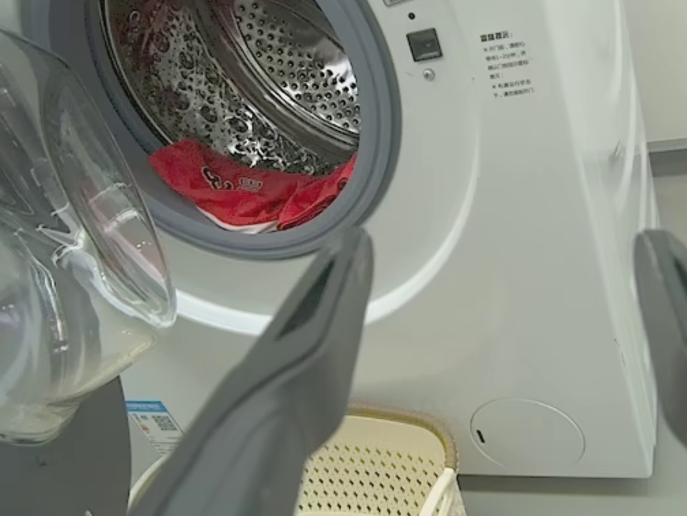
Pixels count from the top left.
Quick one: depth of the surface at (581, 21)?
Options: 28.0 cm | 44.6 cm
44.6 cm
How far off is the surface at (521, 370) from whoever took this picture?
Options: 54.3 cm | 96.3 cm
54.3 cm
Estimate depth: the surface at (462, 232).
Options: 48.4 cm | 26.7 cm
48.4 cm
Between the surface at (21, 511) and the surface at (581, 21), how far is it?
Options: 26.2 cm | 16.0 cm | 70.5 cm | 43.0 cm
43.0 cm
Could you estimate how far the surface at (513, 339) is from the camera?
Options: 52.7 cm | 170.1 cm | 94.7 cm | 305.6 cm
52.7 cm
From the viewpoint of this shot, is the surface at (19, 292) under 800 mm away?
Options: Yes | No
Yes
